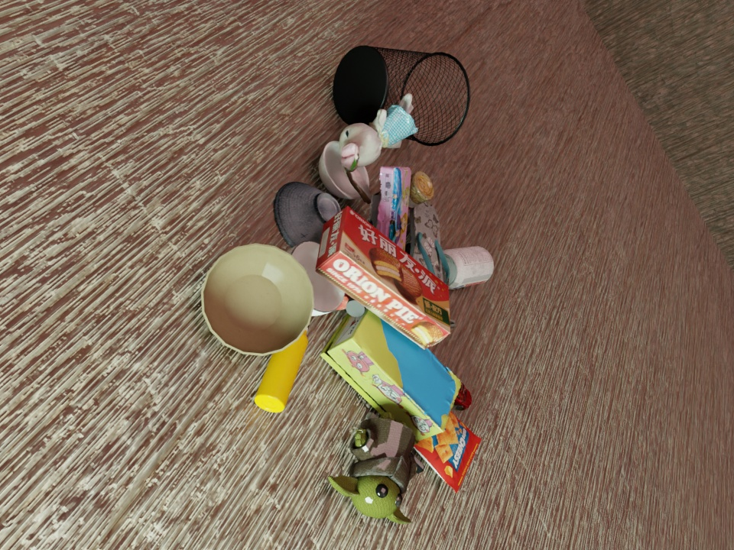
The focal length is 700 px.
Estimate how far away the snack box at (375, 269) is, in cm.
109.6
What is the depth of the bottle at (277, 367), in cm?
99.7
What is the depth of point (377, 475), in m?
1.010
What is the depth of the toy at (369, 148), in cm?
120.1
